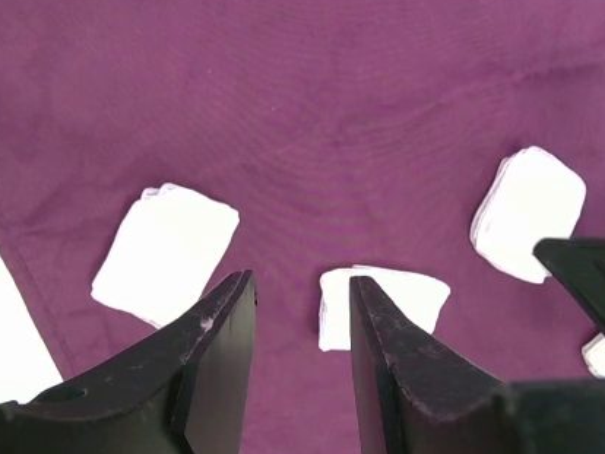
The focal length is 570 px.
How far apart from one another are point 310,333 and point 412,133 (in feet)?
0.45

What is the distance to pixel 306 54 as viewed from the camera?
314 millimetres

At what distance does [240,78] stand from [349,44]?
0.07m

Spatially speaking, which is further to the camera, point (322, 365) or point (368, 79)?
point (322, 365)

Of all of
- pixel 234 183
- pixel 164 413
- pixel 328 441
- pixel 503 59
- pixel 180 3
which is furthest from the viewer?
pixel 328 441

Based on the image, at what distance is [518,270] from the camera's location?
0.38 m

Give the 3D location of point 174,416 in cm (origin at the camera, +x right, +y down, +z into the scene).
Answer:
(-1.6, 2.4, 7.2)

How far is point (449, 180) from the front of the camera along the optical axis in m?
0.35

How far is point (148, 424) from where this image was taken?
0.06 metres

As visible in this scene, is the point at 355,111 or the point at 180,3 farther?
the point at 355,111

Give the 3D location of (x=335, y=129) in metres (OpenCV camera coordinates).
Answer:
(0.019, -0.056, 0.328)

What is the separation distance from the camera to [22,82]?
0.923ft

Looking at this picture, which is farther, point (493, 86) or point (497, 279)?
point (497, 279)

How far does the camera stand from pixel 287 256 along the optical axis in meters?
0.34

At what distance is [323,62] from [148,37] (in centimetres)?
9.4

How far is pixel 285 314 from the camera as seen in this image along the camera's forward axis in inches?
13.65

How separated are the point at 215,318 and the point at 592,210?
13.95 inches

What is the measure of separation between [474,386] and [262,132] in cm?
25.8

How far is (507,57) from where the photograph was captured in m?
0.34

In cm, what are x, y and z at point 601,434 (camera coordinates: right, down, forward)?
(1.7, 1.2, 3.2)

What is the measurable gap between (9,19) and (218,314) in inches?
9.22

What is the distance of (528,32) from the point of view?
34.4 centimetres

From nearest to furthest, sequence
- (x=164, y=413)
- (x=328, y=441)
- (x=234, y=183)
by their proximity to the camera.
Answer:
(x=164, y=413)
(x=234, y=183)
(x=328, y=441)
